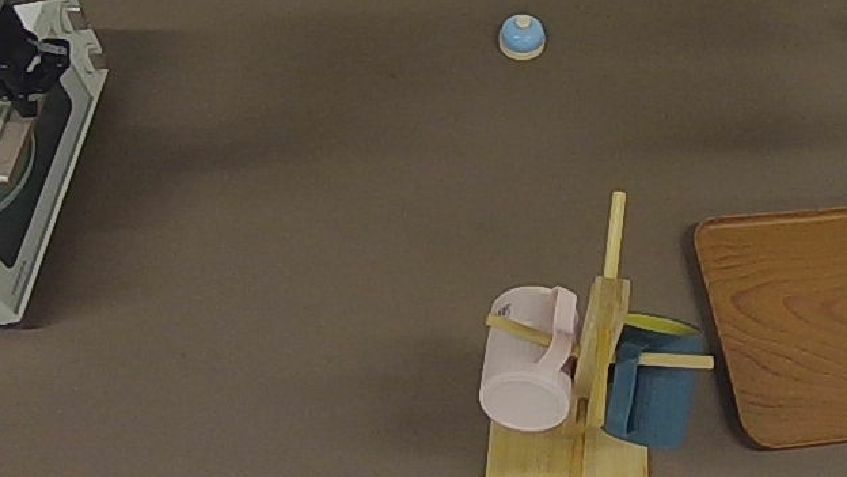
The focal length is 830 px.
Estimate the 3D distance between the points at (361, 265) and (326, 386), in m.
0.14
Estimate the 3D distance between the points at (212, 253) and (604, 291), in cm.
55.9
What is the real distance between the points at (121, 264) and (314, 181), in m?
0.23
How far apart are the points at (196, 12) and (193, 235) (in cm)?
36.3
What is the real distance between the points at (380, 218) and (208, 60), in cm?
35.1
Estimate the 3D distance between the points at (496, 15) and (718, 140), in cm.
35.8
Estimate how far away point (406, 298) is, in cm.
94.2
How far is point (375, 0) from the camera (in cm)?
120.9
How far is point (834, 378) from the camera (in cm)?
88.6
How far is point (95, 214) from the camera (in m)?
0.99
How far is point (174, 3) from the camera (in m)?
1.20
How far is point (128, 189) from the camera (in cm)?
101.6
